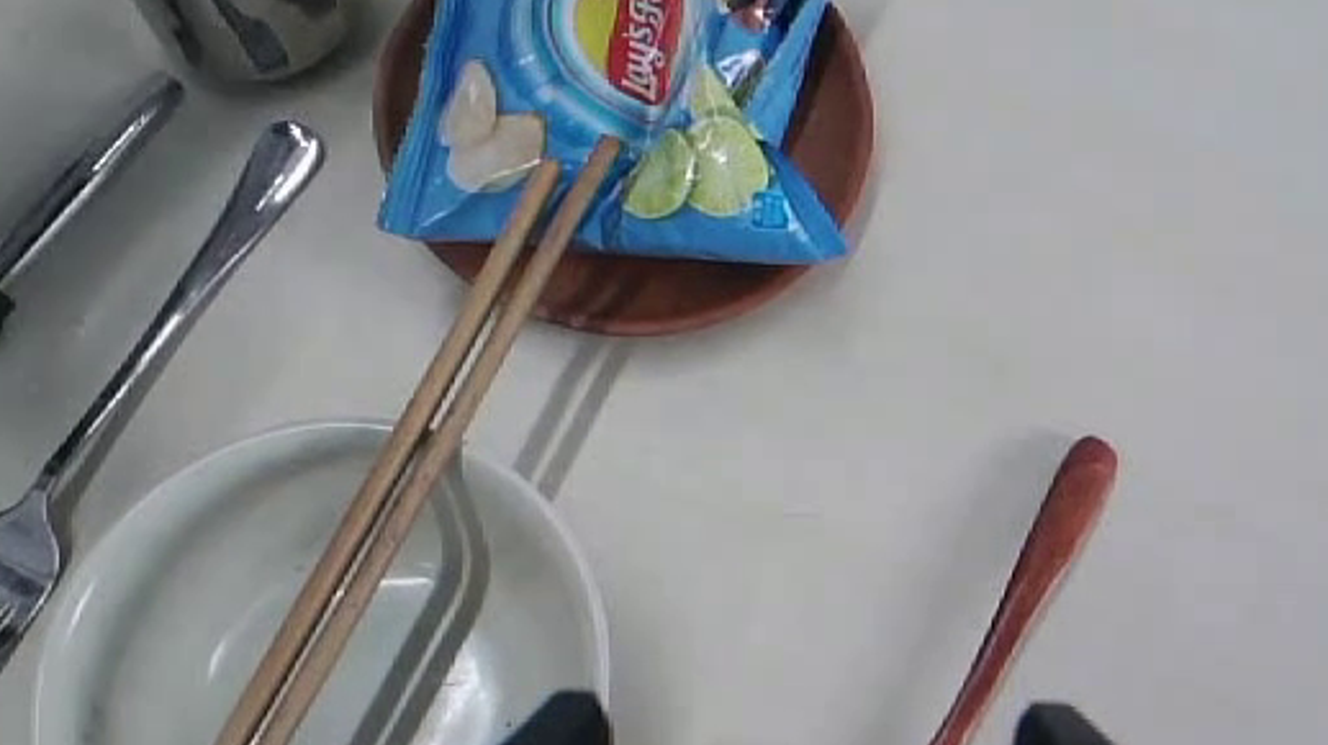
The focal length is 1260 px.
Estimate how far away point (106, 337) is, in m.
0.37
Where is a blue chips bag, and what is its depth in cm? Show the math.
Location: (656, 26)
Endpoints: (425, 62), (799, 88)
Apparent size = sqrt((799 - 425)^2 + (88 - 62)^2) = 375 px
Physical size ≈ 10.7 cm
Distance from the camera = focal length * physical size / apparent size = 1260 * 10.7 / 375 = 36.0 cm
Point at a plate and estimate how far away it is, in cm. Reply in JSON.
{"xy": [484, 622], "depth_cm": 34.5}
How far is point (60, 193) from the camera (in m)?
0.39
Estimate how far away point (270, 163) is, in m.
0.39
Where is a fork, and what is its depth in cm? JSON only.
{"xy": [16, 561], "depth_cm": 35.0}
